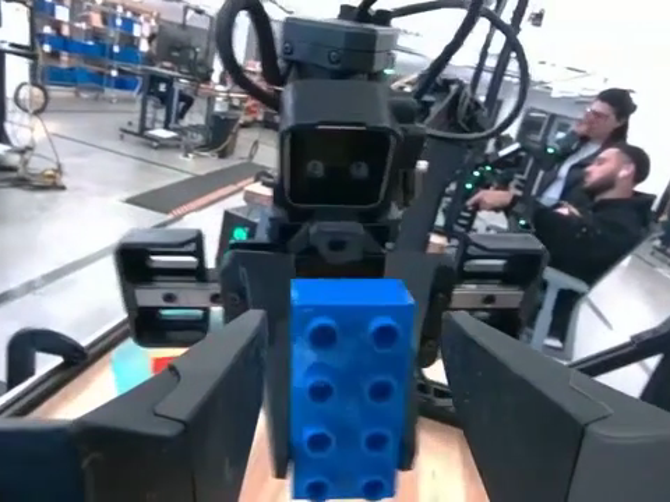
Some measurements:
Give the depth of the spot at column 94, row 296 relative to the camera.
2.41 meters

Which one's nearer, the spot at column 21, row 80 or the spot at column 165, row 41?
The spot at column 21, row 80

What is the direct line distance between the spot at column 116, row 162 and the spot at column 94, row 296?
3.09 meters

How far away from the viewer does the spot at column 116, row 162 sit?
4.99 meters

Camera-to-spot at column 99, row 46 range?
5.41 meters

